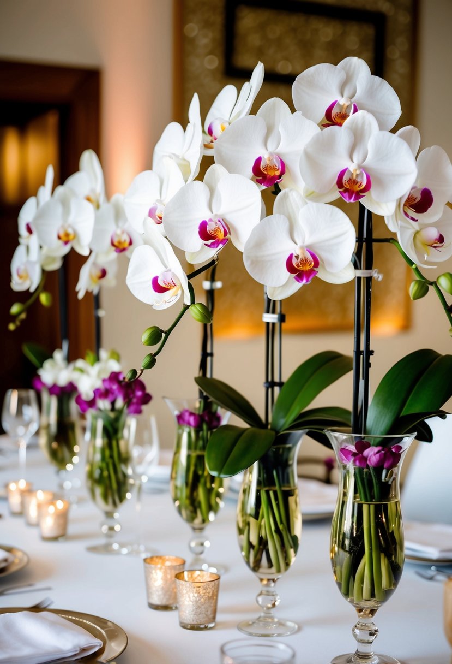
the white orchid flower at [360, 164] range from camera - 1.25 meters
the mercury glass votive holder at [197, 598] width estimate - 0.05 meters
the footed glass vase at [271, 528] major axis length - 0.24 meters
